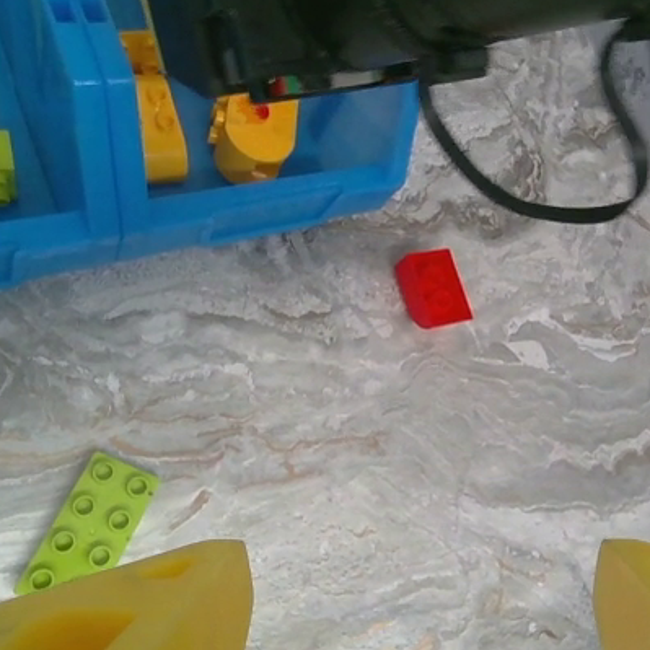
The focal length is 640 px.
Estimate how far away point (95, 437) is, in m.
0.295
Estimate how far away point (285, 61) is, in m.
0.185
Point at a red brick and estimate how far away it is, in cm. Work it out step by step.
Pixel: (434, 287)
Edges: (418, 251), (444, 326)
Apparent size = sqrt((444 - 418)**2 + (326 - 251)**2) = 79 px
Actual size ~ 4.8 cm
Depth = focal length * actual size / apparent size = 640 * 4.8 / 79 = 38.9 cm
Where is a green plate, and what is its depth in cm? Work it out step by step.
Pixel: (88, 520)
Edges: (56, 517), (121, 555)
Apparent size = sqrt((121 - 56)**2 + (555 - 517)**2) = 75 px
Actual size ~ 3.2 cm
Depth = focal length * actual size / apparent size = 640 * 3.2 / 75 = 27.3 cm
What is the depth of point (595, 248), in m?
0.499
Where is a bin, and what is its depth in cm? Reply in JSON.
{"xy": [48, 237], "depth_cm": 25.9}
